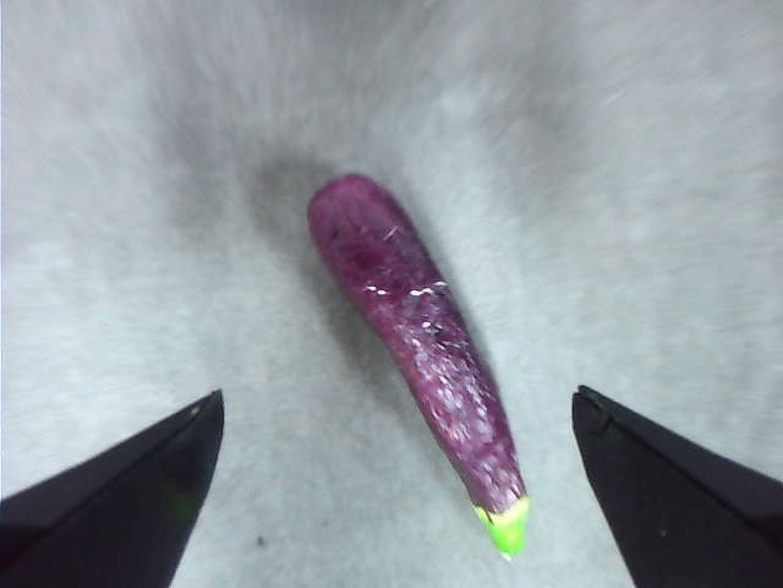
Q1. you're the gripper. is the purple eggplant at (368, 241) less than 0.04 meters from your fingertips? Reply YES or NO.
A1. NO

